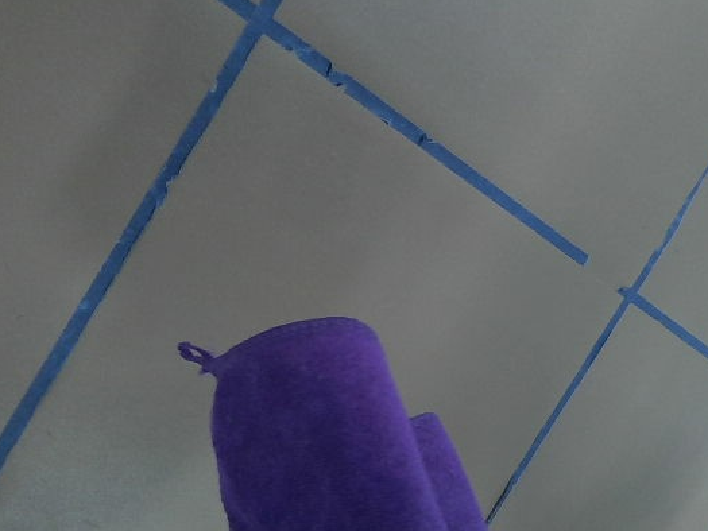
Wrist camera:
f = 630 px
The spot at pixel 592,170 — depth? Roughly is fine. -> 19in.
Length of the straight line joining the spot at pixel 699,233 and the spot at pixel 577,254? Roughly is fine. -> 6in.
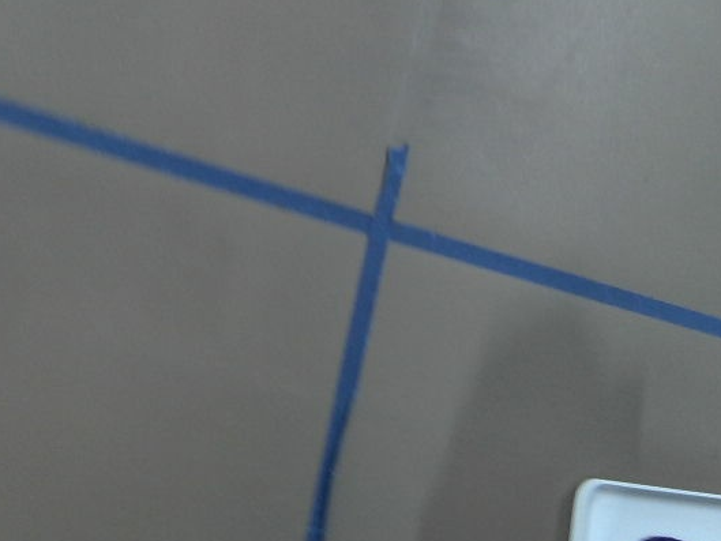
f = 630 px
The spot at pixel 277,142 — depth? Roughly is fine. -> 11in.
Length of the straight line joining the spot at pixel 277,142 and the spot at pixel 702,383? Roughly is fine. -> 10in.
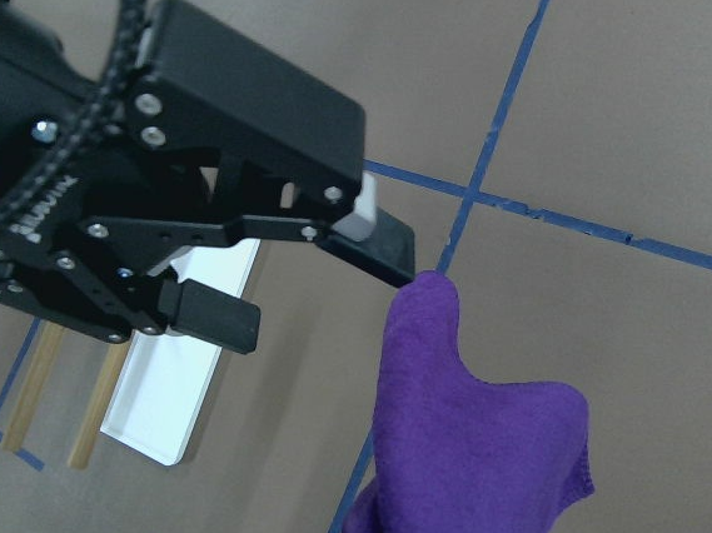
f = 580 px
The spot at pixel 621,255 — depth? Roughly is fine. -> 18in.
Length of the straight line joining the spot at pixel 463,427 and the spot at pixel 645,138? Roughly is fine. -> 15in.
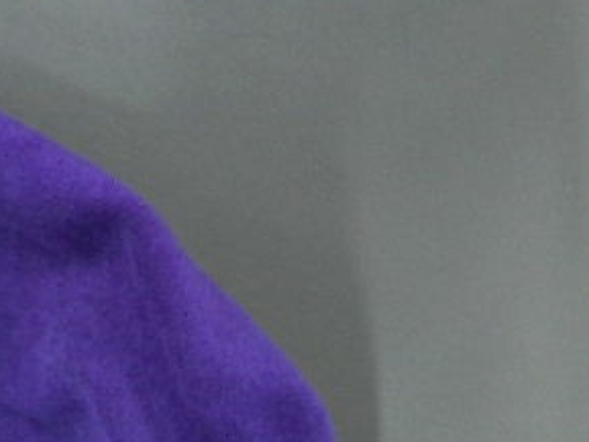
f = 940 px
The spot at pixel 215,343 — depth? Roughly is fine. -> 9in.
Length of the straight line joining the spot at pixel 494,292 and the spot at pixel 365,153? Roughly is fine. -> 2in.
